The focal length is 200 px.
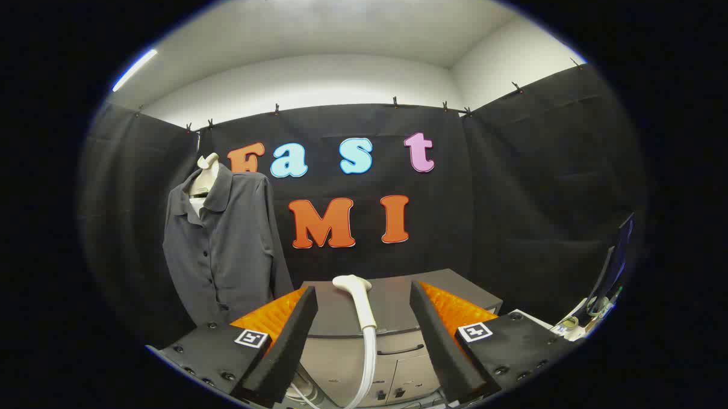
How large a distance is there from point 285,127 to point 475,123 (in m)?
1.316

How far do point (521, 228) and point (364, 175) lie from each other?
3.339 feet

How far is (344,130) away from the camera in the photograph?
1.182m

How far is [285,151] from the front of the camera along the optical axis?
114.8 centimetres

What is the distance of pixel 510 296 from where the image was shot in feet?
2.697

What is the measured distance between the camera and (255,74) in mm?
1328

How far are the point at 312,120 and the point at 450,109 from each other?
101.8 centimetres

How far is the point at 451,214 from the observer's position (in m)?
1.225

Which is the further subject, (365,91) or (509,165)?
(365,91)

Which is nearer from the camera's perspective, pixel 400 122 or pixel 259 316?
pixel 259 316

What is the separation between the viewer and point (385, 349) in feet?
1.118

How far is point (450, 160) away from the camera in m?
1.228

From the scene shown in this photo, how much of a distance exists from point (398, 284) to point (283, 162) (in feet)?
3.370

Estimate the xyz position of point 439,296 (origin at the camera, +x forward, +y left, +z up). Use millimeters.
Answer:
(117, -53, -73)

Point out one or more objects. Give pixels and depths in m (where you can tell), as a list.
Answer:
- table [536, 320]
- grey cabinet [393, 320]: 0.390 m
- small square black-and-white marker tag [252, 337]: 0.058 m
- dark grey buttoned shirt [223, 248]: 0.445 m
- garment steamer [360, 305]: 0.424 m
- monitor [618, 261]

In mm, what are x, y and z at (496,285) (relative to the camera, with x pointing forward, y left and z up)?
(960, -863, -601)

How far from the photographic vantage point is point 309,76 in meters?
1.408

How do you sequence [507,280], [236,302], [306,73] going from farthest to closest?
[306,73] > [507,280] > [236,302]
